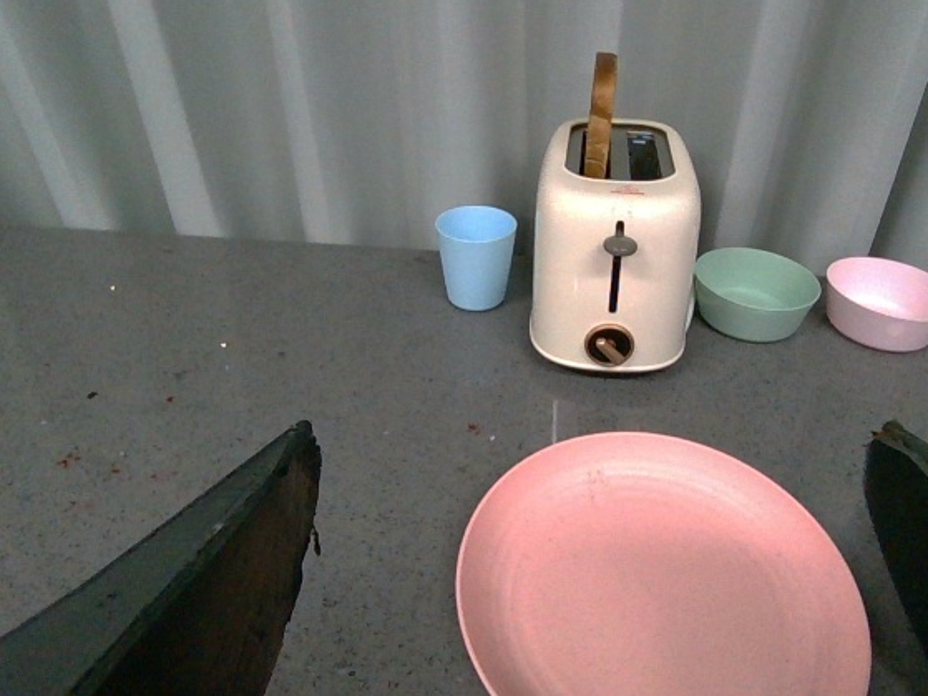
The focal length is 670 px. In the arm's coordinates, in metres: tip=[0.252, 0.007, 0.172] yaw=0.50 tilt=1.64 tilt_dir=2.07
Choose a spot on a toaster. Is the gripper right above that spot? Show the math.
Toaster: at (615, 235)
Spot straight below the gripper: below the picture
Gap right in the picture ≈ 0.058 m
Gap up in the picture ≈ 0.381 m
Picture right, in the arm's axes = (cos(yaw), sin(yaw)) = (cos(0.50), sin(0.50)) = (0.878, 0.479)
Picture up, in the arm's axes = (-sin(yaw), cos(yaw)) = (-0.479, 0.878)
Move = gap right · picture right + gap up · picture up = 0.058 · (0.878, 0.479) + 0.381 · (-0.479, 0.878) = (-0.132, 0.362) m
Goal = tip + move = (0.252, 0.007) + (-0.132, 0.362) = (0.120, 0.369) m
Distance to move = √((-0.132)² + 0.362²) = 0.385 m
Lined up (within 0.02 m)? 0.385 ≥ 0.02, so no
